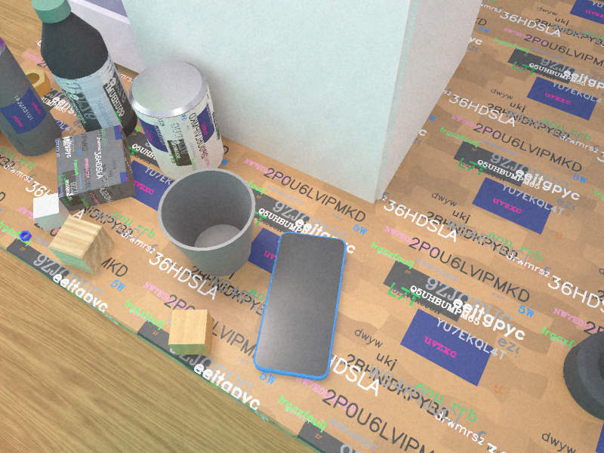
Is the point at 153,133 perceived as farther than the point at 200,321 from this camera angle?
Yes

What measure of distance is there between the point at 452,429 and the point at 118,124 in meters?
0.460

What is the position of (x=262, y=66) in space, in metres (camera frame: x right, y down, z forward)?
(-0.035, -0.143, 0.453)

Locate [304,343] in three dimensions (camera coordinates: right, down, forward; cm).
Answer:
(0.2, 10.5, 45.4)

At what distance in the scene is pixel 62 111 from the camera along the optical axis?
612mm

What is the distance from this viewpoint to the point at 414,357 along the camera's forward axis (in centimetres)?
45.4

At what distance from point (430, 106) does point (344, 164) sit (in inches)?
5.76

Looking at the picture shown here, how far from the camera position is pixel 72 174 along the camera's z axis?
530mm

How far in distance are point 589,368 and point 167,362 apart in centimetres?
118.7

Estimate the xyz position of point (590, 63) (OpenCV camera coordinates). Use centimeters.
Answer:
(35.9, -20.3, 63.2)

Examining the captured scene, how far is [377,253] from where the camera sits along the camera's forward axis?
50.7cm

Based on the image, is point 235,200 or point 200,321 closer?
point 200,321

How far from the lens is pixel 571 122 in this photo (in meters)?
0.585

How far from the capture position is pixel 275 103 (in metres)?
0.487

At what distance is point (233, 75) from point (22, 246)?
0.913 ft

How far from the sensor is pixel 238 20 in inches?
16.63

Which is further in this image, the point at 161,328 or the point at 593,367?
the point at 161,328

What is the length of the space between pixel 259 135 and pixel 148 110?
0.126 meters

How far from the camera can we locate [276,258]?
0.497 m

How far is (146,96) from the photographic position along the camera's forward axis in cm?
47.1

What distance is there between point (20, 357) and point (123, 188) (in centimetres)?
114.4
